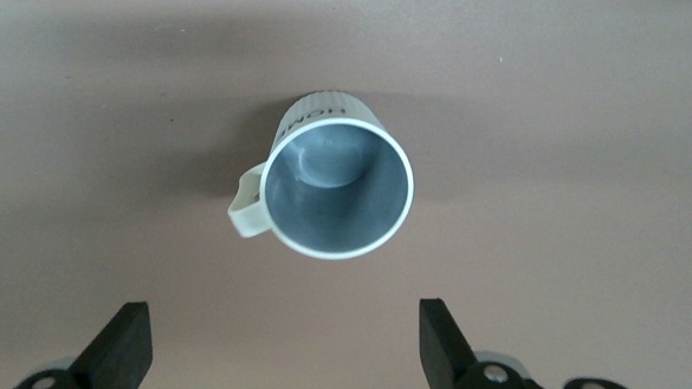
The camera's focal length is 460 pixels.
In camera coordinates, the white cup has a depth of thirty-five centimetres.
In the photo, the white cup is found to the right of the gripper.
